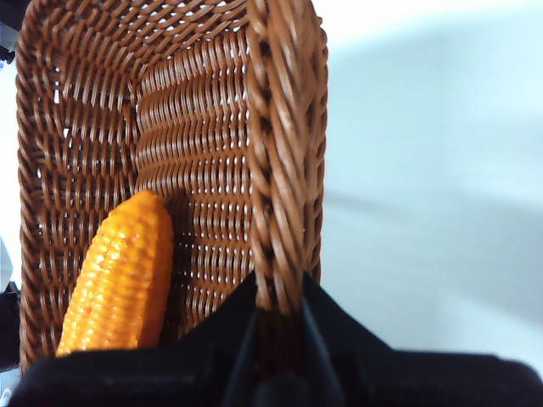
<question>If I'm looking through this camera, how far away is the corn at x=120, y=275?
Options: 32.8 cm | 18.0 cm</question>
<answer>18.0 cm</answer>
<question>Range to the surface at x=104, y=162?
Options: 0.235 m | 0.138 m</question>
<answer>0.235 m</answer>
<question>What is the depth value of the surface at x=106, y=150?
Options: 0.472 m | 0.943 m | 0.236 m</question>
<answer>0.236 m</answer>
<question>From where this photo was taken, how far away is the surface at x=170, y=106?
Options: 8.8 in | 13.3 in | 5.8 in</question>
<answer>8.8 in</answer>
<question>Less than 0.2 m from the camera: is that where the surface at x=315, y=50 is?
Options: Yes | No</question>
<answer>Yes</answer>
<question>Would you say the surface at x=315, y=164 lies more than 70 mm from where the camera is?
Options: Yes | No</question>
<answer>Yes</answer>
